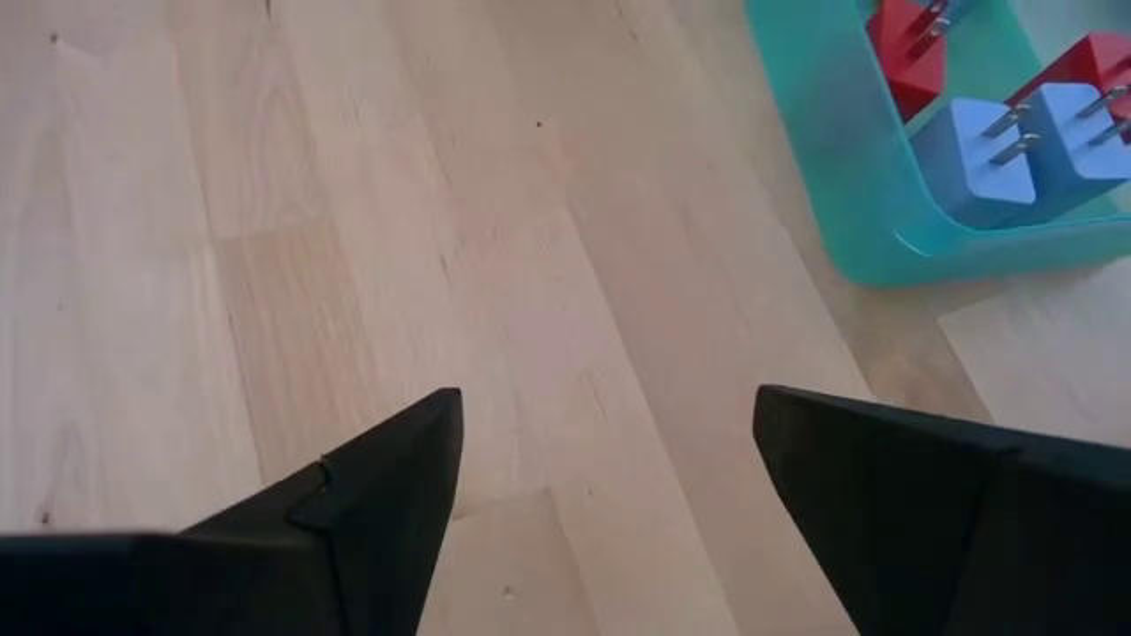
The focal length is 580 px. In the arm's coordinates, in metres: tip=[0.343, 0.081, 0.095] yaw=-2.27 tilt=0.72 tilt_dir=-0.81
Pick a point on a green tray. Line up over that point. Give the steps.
Green tray: at (831, 195)
Where the gripper would land: (561, 470)
Gap right in the image ≈ 0.117 m
Gap up in the image ≈ 0.116 m
Image right, in the arm's axes = (cos(yaw), sin(yaw)) = (cos(-2.27), sin(-2.27)) = (-0.644, -0.765)
Image up, in the arm's axes = (-sin(yaw), cos(yaw)) = (0.765, -0.644)
Move = gap right × image right + gap up × image up = 0.117 × (-0.644, -0.765) + 0.116 × (0.765, -0.644) = (0.013, -0.164) m
Target = tip + move = (0.343, 0.081) + (0.013, -0.164) = (0.356, -0.083) m
Length of the move = √(0.013² + (-0.164)²) = 0.165 m
Lined up already (within 0.02 m)? 0.165 ≥ 0.02, so no
